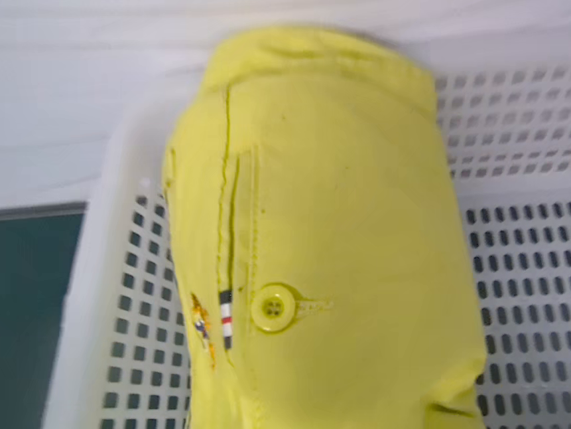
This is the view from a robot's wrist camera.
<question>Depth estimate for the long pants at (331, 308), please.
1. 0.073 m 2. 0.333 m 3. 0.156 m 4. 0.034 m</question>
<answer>3</answer>
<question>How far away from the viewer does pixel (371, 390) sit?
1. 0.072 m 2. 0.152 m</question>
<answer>2</answer>
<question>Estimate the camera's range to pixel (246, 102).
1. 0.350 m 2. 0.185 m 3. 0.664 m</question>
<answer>2</answer>
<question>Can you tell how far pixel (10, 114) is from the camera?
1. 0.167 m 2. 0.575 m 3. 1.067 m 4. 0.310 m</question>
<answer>4</answer>
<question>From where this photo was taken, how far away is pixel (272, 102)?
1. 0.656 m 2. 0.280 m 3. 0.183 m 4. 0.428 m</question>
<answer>3</answer>
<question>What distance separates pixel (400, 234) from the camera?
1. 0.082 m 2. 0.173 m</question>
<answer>2</answer>
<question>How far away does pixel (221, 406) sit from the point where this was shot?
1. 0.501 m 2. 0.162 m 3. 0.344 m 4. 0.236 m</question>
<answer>2</answer>
